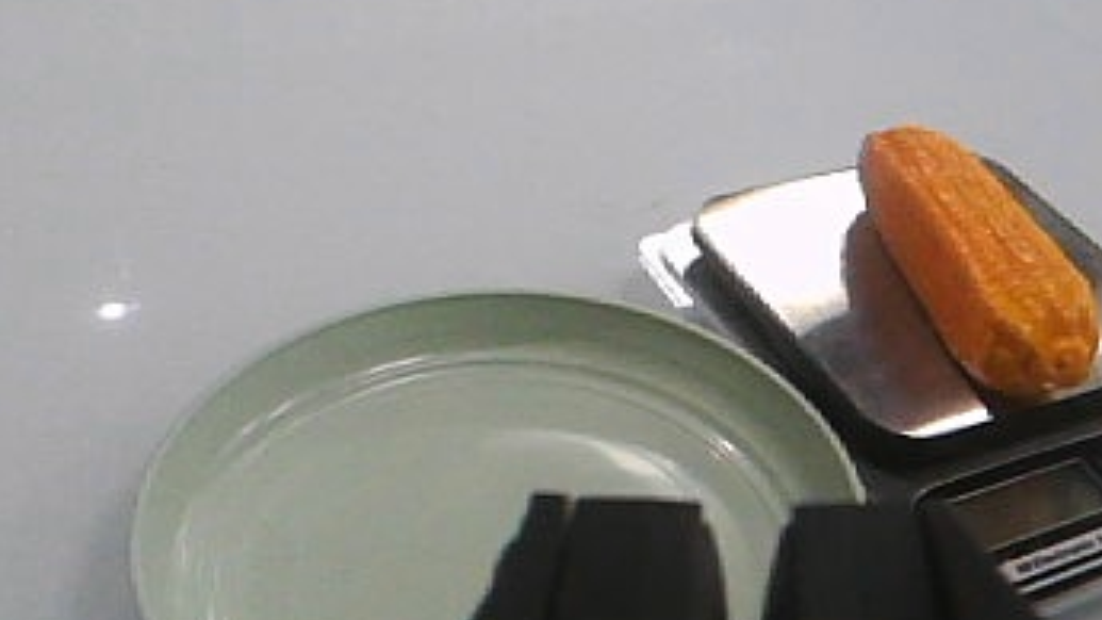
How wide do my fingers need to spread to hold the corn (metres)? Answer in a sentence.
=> I'd put it at 0.045 m.
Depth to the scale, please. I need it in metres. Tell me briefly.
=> Roughly 0.479 m.
